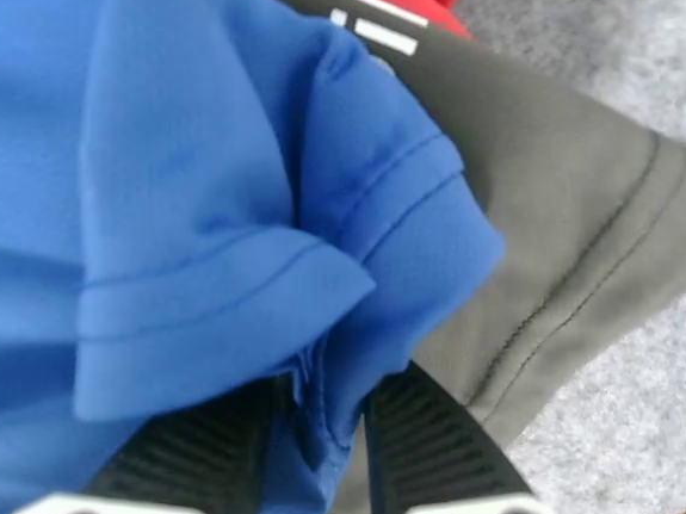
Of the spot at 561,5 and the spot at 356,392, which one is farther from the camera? spot at 561,5
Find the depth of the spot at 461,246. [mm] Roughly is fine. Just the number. 93
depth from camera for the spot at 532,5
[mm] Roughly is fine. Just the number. 146
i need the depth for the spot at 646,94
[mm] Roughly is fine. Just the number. 154
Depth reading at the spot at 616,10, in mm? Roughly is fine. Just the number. 145
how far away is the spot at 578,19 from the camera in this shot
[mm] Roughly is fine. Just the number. 147
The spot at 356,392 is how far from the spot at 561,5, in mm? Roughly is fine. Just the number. 118
